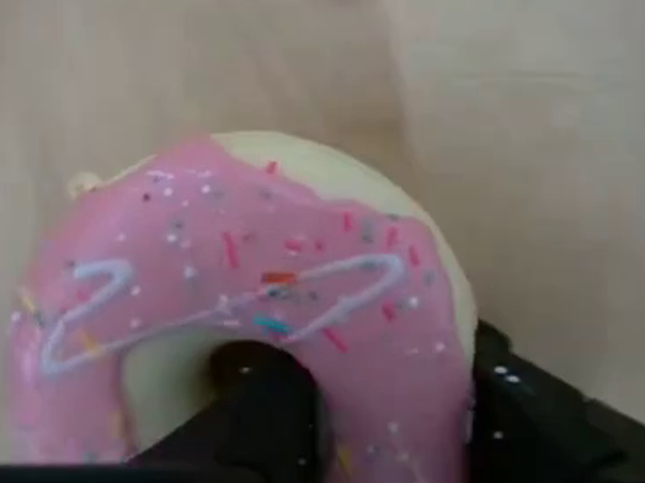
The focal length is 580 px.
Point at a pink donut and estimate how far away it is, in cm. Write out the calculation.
Location: (207, 247)
Opposite edges: (40, 252), (466, 412)
Apparent size = sqrt((466 - 40)^2 + (412 - 252)^2) = 455 px
True size: about 6.7 cm
Distance = focal length * true size / apparent size = 580 * 6.7 / 455 = 8.5 cm
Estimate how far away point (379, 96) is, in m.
0.101
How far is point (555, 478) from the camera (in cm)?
6.2
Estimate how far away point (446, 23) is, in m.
0.097
